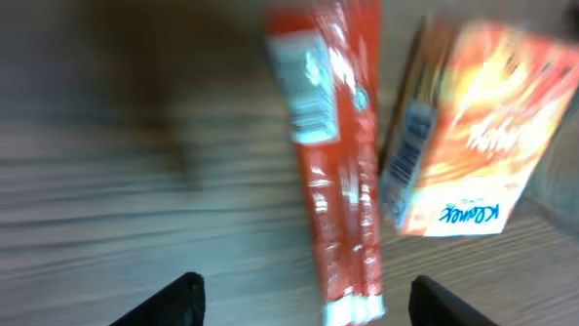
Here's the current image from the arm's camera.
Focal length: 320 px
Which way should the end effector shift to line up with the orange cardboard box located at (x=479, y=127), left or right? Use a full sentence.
Compared with the jaws, the orange cardboard box located at (x=479, y=127) is off to the right.

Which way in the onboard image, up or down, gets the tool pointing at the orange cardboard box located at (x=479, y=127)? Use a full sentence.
Judging by the wrist camera, the tool tip reaches alignment with the orange cardboard box located at (x=479, y=127) by moving up.

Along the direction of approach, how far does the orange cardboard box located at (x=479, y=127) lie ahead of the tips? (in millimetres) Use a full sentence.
In the pointing direction, the distance still to close between the jaws and the orange cardboard box located at (x=479, y=127) is 31 millimetres.

